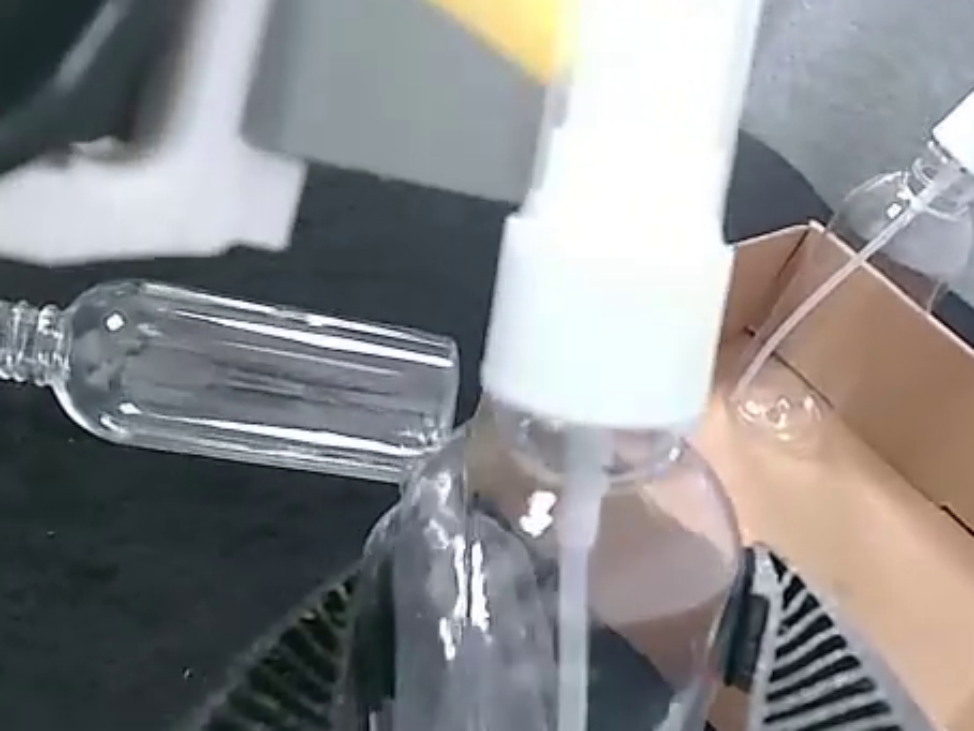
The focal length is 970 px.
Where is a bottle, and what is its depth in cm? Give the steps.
Location: (153, 365)
Edges: (205, 455), (231, 299)
Span in pixels = √((231 − 205)² + (455 − 299)²) = 158 px
Actual span ≈ 4.0 cm
Distance from the camera = focal length × actual span / span in pixels = 970 × 4.0 / 158 = 24.6 cm
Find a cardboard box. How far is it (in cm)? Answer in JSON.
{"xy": [945, 515], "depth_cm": 34.7}
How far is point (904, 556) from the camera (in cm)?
32.6
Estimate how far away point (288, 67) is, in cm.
8.7
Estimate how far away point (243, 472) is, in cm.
26.5
